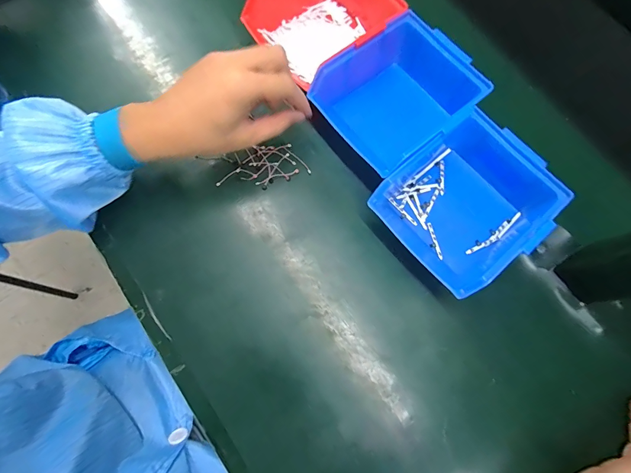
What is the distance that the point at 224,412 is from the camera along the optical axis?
31.4cm

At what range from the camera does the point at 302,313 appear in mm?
336

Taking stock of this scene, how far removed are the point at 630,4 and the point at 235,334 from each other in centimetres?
79.1

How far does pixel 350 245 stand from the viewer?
354mm

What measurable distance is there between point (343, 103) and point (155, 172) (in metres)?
0.217

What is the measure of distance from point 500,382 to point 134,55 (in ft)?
1.716

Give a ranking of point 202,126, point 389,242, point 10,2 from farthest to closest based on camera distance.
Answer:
point 10,2
point 389,242
point 202,126

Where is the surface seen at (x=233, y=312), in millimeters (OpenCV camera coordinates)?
(-78, 72, 333)

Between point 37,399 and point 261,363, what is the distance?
0.595 ft

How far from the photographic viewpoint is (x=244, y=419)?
31.2 cm

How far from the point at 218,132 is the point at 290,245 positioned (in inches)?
4.99

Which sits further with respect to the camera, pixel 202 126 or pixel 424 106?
pixel 424 106

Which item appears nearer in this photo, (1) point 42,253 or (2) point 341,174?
(2) point 341,174

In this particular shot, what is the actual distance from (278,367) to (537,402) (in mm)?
243

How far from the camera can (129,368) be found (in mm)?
423

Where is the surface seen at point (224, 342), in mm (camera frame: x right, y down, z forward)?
(-85, 99, 327)

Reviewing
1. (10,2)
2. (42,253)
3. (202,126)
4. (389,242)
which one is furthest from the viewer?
(42,253)

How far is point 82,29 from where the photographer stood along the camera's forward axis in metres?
0.427

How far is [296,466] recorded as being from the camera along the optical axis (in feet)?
0.983

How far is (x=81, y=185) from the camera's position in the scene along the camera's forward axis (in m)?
0.285

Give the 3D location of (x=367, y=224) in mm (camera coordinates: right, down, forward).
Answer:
(53, -12, 357)

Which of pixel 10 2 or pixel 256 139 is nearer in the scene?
pixel 256 139

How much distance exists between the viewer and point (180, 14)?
16.43 inches
